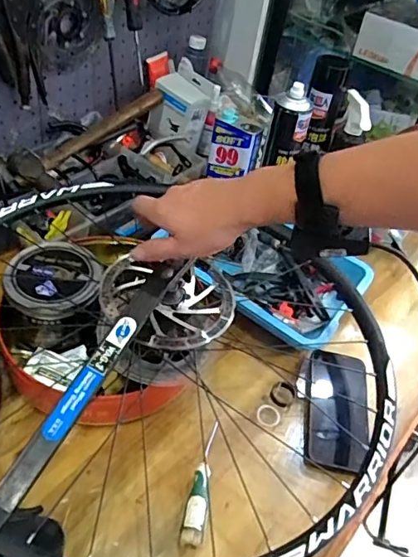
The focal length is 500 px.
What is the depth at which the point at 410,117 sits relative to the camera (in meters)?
1.037

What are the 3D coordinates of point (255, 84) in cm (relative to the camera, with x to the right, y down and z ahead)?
(10.8, -44.6, 111.1)

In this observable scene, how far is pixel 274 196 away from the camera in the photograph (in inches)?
16.53

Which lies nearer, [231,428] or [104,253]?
[231,428]

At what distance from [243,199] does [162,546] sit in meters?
0.396

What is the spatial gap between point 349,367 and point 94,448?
1.205 ft

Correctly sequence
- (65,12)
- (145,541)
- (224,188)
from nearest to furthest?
(224,188), (145,541), (65,12)

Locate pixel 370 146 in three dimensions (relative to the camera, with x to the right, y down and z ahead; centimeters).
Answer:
(12.8, -10.6, 38.9)

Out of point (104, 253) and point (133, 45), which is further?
point (133, 45)

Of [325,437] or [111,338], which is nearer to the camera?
[111,338]

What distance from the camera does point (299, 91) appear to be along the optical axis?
0.794m

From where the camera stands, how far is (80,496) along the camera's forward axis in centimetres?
58.7

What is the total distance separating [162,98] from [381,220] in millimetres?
679

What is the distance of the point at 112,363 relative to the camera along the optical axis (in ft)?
1.579

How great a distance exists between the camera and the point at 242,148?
88.7 cm

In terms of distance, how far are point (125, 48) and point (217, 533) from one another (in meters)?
0.827

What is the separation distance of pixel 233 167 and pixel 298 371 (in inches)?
15.73

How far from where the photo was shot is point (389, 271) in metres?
0.911

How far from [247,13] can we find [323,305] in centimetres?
66.7

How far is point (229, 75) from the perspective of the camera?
3.633ft

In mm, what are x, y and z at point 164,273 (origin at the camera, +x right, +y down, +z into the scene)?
(-47, -7, 531)

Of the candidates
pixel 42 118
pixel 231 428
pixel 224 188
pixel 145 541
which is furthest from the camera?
pixel 42 118

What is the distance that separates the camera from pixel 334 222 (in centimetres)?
42.8
